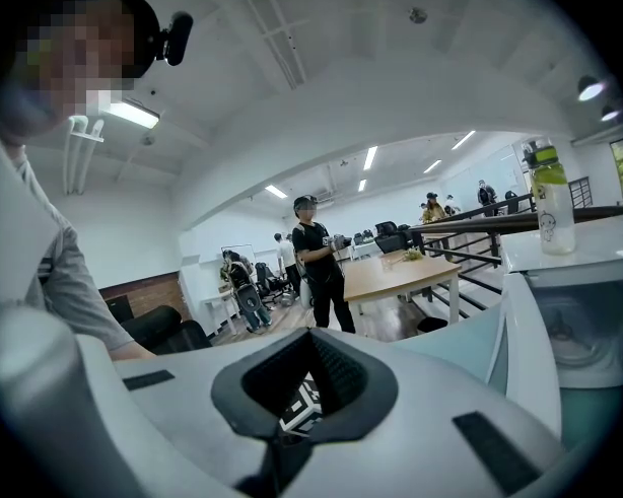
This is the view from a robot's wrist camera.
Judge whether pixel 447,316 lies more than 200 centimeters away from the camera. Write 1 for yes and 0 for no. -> 0
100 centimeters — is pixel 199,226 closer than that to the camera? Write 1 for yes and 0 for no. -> 0
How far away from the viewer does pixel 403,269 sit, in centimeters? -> 111.1 centimeters
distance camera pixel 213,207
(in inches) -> 80.1 inches
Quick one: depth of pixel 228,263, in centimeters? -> 234.3 centimeters
